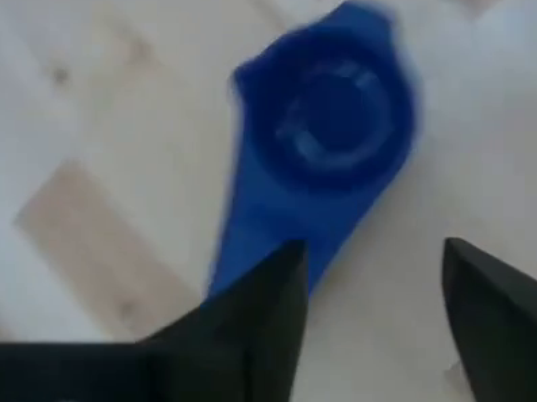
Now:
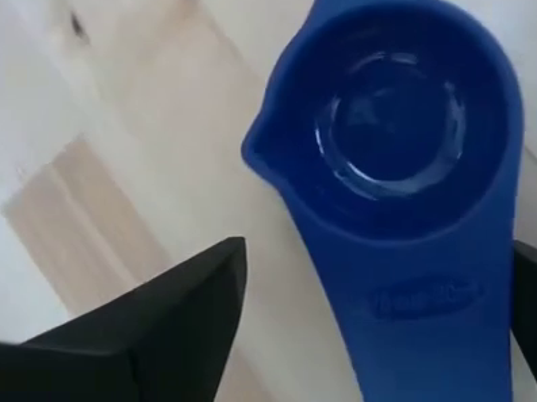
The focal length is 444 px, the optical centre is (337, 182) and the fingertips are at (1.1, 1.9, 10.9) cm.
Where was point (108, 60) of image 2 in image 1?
[86, 98]
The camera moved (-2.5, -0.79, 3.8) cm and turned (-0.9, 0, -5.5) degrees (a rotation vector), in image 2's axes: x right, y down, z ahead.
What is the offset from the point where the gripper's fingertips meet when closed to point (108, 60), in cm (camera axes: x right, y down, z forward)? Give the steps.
In image 1: (86, 98)
Lens distortion: small, but the point shifts too little to triangulate reliably
Estimated depth ≈ 12.2 cm
Right of the camera = (x − centre x) × depth ÷ focal length = (108 − 337) × 12.2 ÷ 444 = -6.3 cm
Down from the camera = (y − centre y) × depth ÷ focal length = (60 − 182) × 12.2 ÷ 444 = -3.4 cm
From the fingertips = (right, down, depth) − fingertips = (-6.3, -3.4, 12.2) − (1.1, 1.9, 10.9) = (-7.4, -5.3, 1.3) cm
Between the fingers? no
